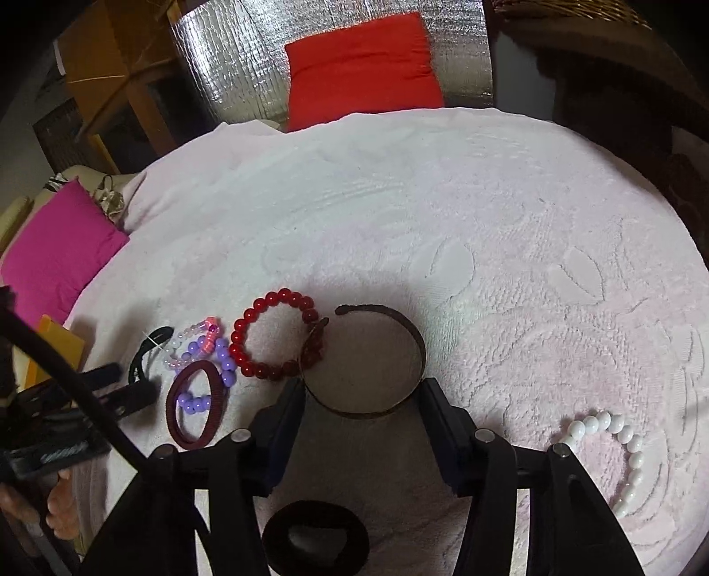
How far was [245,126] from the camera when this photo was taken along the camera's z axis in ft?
1.60

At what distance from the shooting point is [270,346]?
0.16 metres

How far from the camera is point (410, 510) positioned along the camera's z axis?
3.65 inches

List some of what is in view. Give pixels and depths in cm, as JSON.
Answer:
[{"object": "metal cuff", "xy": [377, 359], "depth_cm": 13.9}]

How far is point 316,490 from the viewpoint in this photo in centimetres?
10.5

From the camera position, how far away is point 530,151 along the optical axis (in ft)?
0.80

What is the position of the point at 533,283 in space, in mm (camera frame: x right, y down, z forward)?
(109, -17, 143)

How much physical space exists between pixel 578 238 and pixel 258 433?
235mm

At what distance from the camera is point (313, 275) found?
0.18m

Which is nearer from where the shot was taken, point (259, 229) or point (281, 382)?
point (281, 382)

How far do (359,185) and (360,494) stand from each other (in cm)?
24.9

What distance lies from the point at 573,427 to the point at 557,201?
192 millimetres

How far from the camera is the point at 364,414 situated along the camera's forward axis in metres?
0.12

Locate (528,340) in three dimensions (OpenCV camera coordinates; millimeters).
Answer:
(91, 16, 125)

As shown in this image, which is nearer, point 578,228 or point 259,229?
point 578,228

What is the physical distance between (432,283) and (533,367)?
0.252 feet

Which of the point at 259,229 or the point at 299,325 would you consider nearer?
the point at 299,325

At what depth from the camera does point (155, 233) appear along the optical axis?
0.37m
